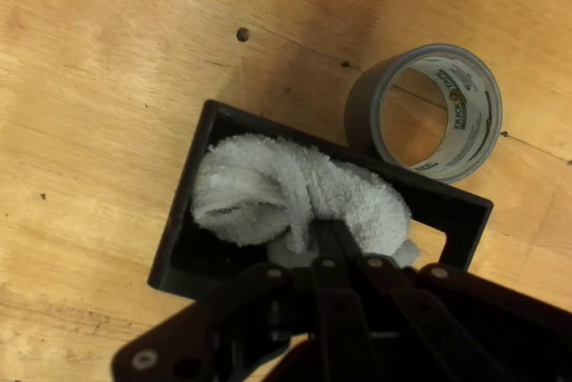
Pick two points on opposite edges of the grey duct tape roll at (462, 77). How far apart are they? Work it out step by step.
Actual size ~ 10.0 cm
Edge pixels: (356, 81), (499, 131)
Size in pixels = sqrt((499 - 356)**2 + (131 - 81)**2) = 151 px
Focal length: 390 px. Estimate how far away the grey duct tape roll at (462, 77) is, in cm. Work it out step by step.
Distance = focal length * actual size / size in pixels = 390 * 10.0 / 151 = 25.8 cm
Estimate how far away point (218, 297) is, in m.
0.108
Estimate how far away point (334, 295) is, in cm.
10.2
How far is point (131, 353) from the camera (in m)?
0.087
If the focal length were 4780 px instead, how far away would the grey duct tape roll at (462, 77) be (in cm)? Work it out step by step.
Distance = focal length * actual size / size in pixels = 4780 * 10.0 / 151 = 316.6 cm
